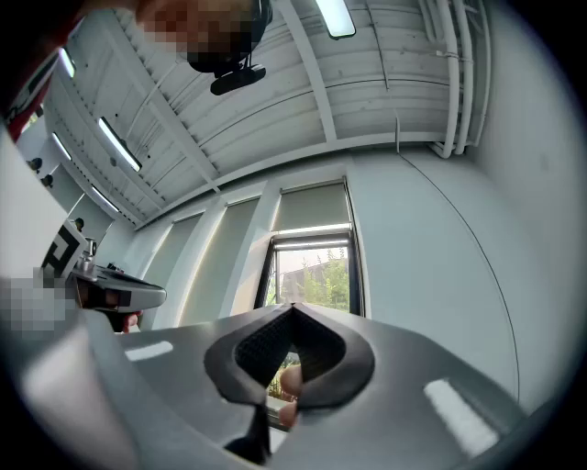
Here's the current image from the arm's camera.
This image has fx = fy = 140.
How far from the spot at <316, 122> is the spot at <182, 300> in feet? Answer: About 7.7 ft.
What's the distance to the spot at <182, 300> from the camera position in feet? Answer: Somewhere near 3.8 ft.
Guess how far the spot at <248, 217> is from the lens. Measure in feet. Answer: I'd say 5.3 ft.
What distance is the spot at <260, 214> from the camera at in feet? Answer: It's roughly 3.9 ft from the lens.
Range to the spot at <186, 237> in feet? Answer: It's about 6.5 ft away.
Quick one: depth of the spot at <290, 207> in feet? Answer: Around 4.7 ft.
